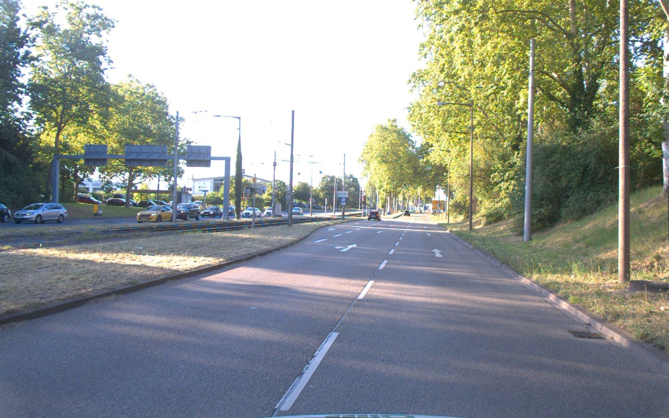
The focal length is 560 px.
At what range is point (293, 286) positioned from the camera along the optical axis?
11.3 meters

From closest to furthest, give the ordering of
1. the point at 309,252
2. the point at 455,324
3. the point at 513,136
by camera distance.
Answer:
the point at 455,324 < the point at 309,252 < the point at 513,136

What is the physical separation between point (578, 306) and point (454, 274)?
537 cm

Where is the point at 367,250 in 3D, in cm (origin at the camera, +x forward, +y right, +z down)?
(2271, 113, 175)

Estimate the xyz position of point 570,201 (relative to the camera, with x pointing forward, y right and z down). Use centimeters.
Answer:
(2801, 1150, -19)

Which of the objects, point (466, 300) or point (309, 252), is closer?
point (466, 300)

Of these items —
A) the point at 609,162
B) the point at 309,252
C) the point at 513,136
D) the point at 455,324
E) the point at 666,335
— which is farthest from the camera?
the point at 513,136

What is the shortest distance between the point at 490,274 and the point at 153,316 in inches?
405

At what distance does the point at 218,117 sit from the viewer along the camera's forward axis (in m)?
57.4

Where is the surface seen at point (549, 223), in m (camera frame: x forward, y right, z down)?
(29.06, 10.82, 0.90)

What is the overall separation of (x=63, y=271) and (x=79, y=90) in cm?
5223

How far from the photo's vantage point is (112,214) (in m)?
67.0

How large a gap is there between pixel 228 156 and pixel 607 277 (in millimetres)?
44469

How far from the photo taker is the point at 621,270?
459 inches

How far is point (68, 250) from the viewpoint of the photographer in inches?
621

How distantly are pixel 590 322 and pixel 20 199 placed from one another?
5647 cm

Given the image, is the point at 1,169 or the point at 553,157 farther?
the point at 1,169

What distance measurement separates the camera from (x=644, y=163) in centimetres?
3314

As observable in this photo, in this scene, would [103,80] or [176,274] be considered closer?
[176,274]

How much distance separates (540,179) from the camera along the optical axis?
29.6 metres

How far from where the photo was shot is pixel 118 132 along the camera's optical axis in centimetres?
7143

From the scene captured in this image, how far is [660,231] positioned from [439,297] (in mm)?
8790

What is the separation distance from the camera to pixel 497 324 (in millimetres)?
8156
